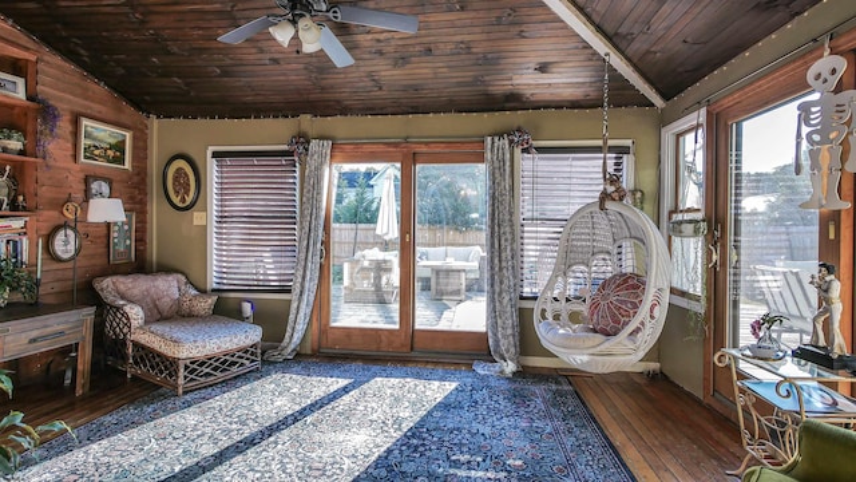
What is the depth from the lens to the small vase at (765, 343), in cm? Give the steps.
Opposite edges: (763, 331), (780, 358)
Real size across the view: about 16.0 cm
Size in pixels = sqrt((780 - 763)^2 + (358 - 331)^2) = 32 px
Focal length: about 430 px
Depth = focal length * real size / size in pixels = 430 * 16.0 / 32 = 215.0 cm
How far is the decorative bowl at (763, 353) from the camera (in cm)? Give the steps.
Opposite edges: (748, 349), (783, 354)
Real size across the view: about 17.4 cm
Size in pixels = sqrt((783 - 748)^2 + (354 - 349)^2) = 35 px
Depth = focal length * real size / size in pixels = 430 * 17.4 / 35 = 213.8 cm
